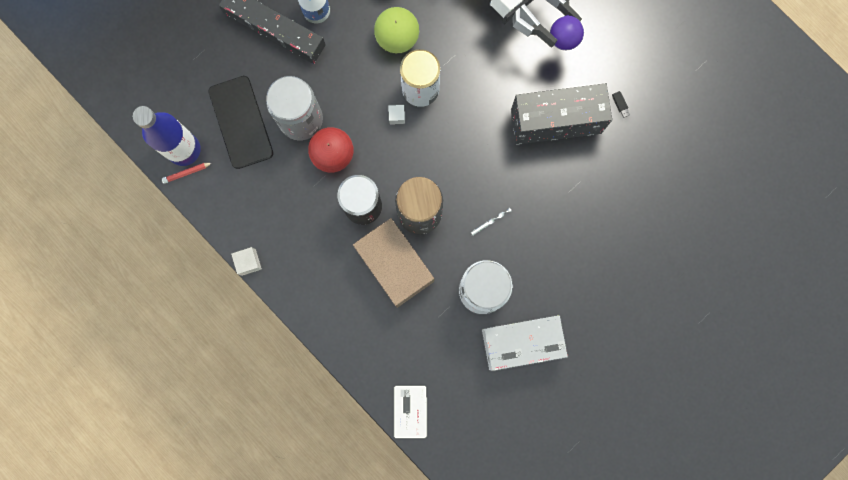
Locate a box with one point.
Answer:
(394, 262)

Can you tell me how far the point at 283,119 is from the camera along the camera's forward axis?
58.10 inches

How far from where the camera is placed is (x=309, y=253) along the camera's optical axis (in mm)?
1588

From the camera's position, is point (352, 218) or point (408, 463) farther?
point (408, 463)

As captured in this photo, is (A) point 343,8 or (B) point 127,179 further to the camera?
(B) point 127,179

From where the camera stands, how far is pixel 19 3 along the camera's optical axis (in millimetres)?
1644

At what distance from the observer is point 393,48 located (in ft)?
5.186

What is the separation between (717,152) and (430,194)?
53.2 cm

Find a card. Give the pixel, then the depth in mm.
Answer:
(409, 411), 1554 mm

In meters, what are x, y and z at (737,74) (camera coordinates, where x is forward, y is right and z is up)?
(1.621, 0.553, 0.292)

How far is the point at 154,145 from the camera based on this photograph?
1463 mm

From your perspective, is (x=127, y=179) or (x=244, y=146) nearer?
(x=244, y=146)

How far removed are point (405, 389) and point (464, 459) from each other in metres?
0.153

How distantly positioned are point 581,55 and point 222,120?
64.2cm

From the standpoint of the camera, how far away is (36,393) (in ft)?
7.220

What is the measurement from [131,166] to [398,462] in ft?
3.189

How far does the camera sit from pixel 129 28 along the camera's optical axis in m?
1.637

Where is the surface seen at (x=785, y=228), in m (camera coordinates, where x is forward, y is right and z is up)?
(1.588, 0.624, 0.020)

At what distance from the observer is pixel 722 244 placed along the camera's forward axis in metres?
1.585
